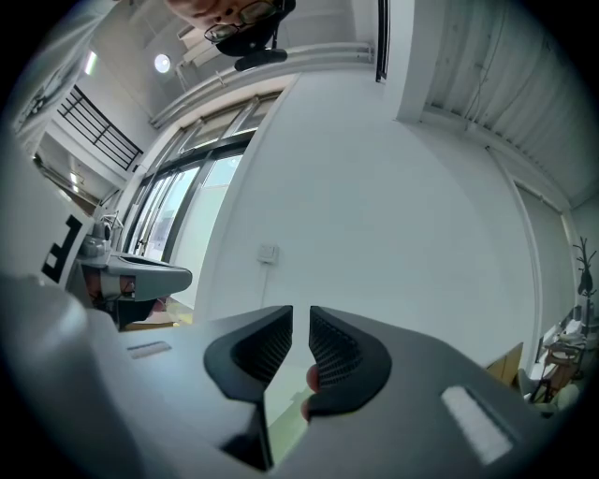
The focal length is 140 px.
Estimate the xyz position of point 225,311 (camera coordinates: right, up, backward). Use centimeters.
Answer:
(-35.6, -35.0, -57.8)

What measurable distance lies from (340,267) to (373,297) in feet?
0.583

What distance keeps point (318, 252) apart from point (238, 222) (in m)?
0.462

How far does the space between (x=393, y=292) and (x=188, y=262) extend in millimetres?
1573

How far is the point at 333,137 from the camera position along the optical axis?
2.691ft

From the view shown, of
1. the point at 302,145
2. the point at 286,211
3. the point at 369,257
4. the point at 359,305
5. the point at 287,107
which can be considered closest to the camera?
the point at 359,305

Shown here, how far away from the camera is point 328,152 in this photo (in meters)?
0.779

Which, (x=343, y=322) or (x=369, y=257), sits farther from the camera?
(x=369, y=257)

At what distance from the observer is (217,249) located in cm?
68.3

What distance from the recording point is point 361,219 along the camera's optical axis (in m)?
0.604

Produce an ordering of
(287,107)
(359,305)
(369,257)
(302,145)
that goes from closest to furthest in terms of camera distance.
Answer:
(359,305) → (369,257) → (302,145) → (287,107)

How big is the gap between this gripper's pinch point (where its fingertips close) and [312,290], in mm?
473

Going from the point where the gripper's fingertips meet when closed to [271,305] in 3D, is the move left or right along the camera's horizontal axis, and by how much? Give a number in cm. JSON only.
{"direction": "left", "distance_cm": 11.4}

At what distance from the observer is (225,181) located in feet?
4.680

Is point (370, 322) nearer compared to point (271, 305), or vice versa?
point (370, 322)

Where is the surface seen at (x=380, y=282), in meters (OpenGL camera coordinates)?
(0.313, -0.178, -0.503)

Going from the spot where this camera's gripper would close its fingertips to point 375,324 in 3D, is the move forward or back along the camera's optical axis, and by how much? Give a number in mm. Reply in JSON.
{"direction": "back", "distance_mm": 36}

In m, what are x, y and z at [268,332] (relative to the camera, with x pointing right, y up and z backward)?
(-0.020, -0.058, -0.075)

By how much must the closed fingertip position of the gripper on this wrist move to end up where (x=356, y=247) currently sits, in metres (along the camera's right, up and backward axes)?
(0.237, 0.008, -0.462)

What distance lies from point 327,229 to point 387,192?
36.5 centimetres

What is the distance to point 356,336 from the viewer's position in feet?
0.203

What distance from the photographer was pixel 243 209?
0.758m

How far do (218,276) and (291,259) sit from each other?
39.1cm

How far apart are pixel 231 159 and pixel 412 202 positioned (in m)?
1.902

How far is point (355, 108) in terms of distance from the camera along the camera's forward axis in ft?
3.039

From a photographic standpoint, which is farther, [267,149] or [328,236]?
[267,149]

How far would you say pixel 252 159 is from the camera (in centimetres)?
89.2
